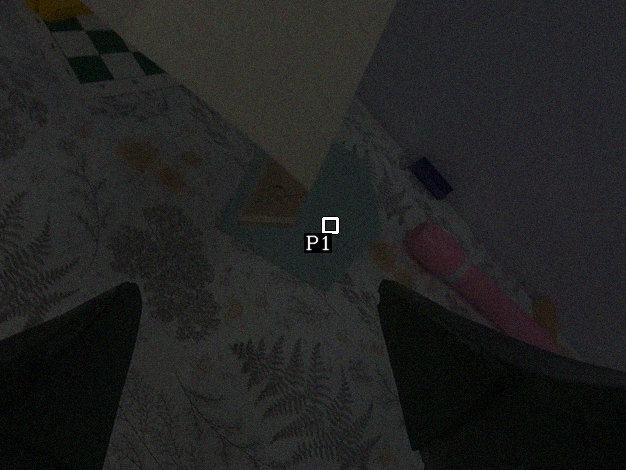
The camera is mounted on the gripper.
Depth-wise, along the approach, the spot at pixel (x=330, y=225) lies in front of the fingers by 233 millimeters.
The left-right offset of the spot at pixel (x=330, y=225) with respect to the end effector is 78 millimeters to the right.
